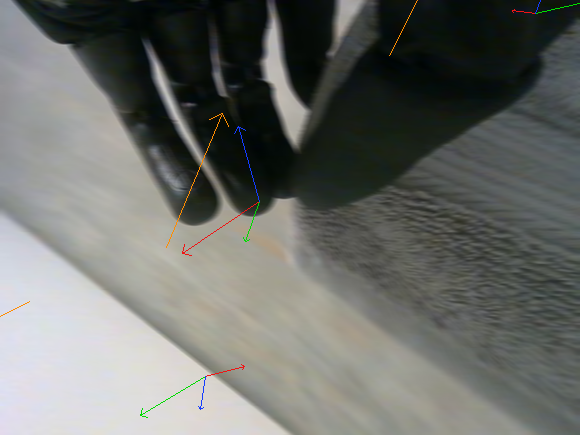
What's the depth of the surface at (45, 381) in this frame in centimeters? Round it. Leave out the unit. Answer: 52
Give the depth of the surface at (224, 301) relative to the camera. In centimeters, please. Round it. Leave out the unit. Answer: 58
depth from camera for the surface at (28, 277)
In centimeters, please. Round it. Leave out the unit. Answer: 63
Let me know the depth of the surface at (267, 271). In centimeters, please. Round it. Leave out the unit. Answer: 56
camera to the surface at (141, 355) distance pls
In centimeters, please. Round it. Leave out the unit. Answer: 58
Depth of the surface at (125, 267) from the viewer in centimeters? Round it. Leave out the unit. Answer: 64
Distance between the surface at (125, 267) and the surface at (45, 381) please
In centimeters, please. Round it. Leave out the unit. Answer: 20
